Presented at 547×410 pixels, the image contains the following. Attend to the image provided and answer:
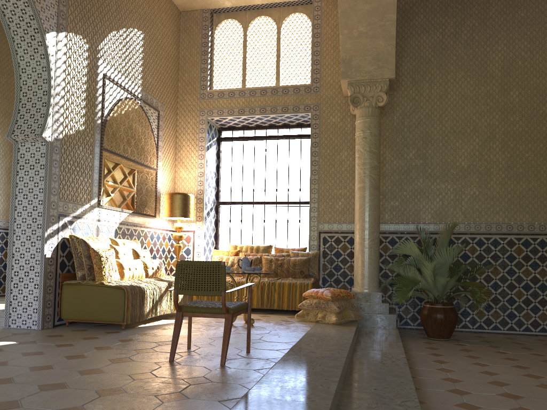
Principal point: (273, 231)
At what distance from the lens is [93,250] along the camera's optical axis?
319 inches

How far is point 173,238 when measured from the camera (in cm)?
1170

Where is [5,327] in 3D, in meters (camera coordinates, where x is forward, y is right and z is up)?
(7.81, -4.42, -1.59)

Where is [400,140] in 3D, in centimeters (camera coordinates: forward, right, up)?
(1154, 309, 221)

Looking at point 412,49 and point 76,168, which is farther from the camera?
point 412,49

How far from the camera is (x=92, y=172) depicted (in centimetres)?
906

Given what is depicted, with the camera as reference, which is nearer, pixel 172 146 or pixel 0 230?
pixel 172 146

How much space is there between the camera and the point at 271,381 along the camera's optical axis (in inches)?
190

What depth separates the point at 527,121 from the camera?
1094 cm

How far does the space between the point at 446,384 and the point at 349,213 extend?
235 inches

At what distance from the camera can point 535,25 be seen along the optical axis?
36.2ft

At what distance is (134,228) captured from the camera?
35.0 ft

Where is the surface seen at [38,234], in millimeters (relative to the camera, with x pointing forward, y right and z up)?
(7803, -3873, -53)

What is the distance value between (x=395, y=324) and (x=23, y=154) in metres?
7.85

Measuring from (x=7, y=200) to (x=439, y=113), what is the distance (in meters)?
12.0

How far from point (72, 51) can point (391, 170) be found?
7372 millimetres

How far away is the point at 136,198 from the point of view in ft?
36.8

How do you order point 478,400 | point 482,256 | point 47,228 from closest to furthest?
1. point 478,400
2. point 47,228
3. point 482,256

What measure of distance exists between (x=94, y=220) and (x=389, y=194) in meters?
6.75

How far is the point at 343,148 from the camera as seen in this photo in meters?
11.8

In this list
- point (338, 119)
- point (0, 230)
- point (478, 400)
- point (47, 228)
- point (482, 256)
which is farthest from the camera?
point (0, 230)

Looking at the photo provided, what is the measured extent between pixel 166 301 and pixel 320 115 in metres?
6.10

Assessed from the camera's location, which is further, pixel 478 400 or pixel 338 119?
pixel 338 119
